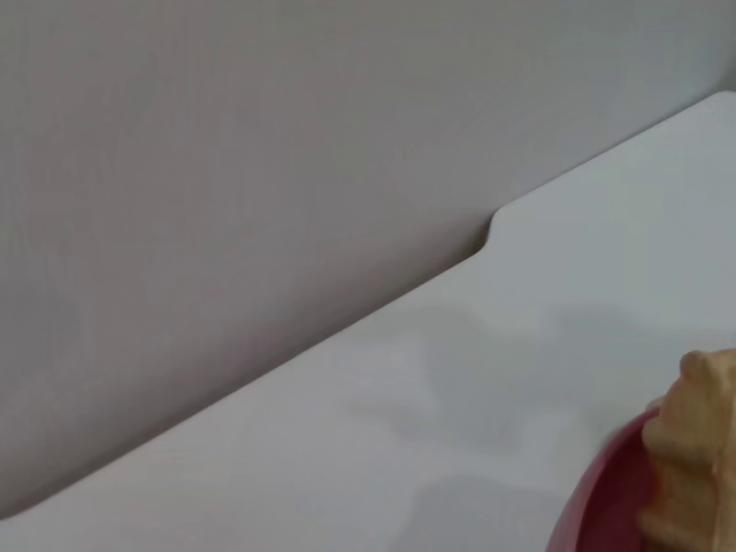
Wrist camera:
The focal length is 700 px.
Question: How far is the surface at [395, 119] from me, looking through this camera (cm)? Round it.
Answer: Approximately 36 cm.

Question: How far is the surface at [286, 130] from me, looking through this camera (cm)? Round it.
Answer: Approximately 31 cm.

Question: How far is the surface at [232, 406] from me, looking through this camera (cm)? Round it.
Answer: Approximately 35 cm.

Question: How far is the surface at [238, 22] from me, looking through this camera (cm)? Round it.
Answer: Approximately 27 cm.

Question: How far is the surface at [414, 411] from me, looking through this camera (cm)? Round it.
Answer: Approximately 35 cm.

